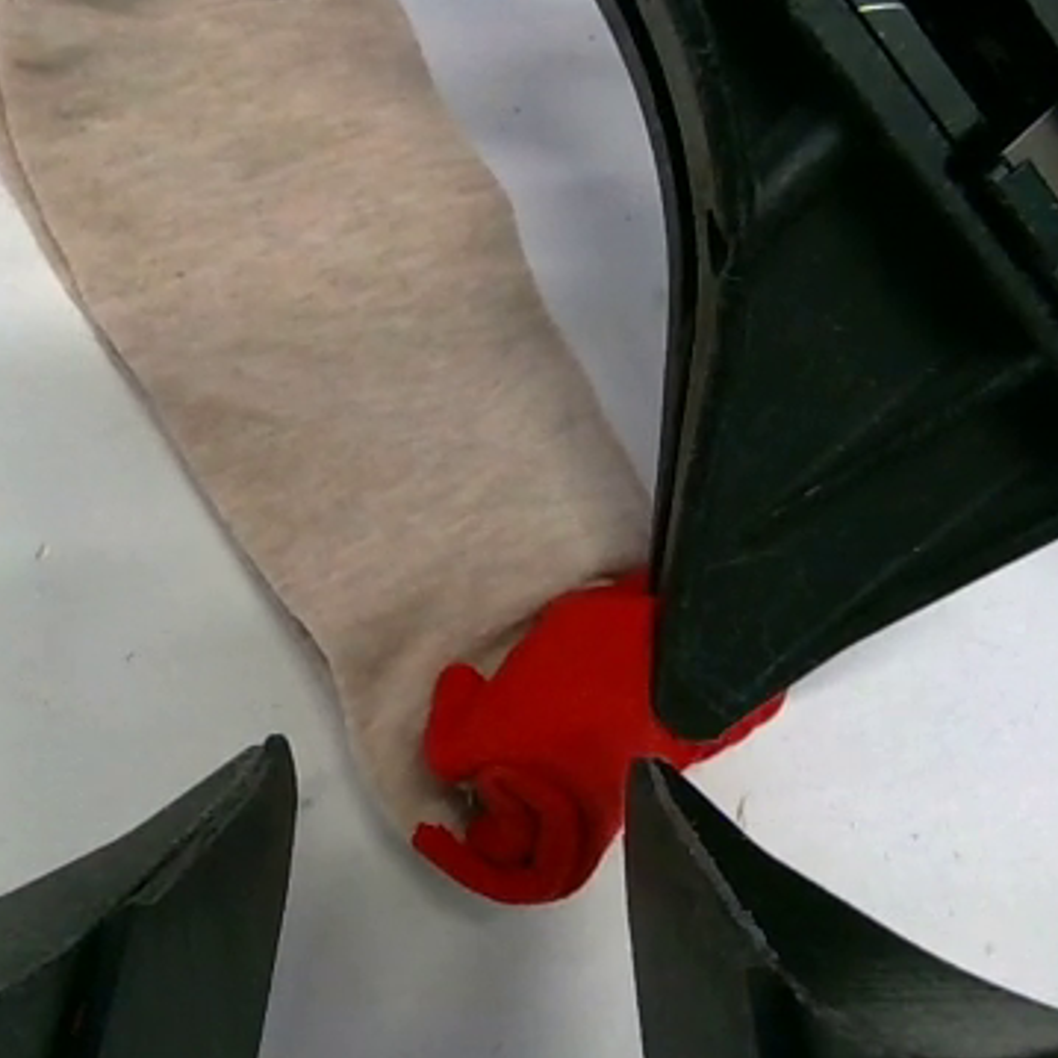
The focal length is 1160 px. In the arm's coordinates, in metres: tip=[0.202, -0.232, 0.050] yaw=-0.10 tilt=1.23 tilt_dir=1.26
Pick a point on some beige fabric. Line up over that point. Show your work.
Beige fabric: at (234, 160)
Spot straight below the gripper: (332, 816)
Error right in the image ≈ -0.027 m
Error up in the image ≈ 0.111 m
Image right, in the arm's axes = (cos(yaw), sin(yaw)) = (cos(-0.10), sin(-0.10)) = (0.995, -0.100)
Image up, in the arm's axes = (-sin(yaw), cos(yaw)) = (0.100, 0.995)
Move = error right × image right + error up × image up = -0.027 × (0.995, -0.100) + 0.111 × (0.100, 0.995) = (-0.016, 0.113) m
New position = tip + move = (0.202, -0.232) + (-0.016, 0.113) = (0.186, -0.119) m
Length of the move = √((-0.016)² + 0.113²) = 0.114 m
Lined up before the move (within 0.02 m)? 0.114 ≥ 0.02, so no
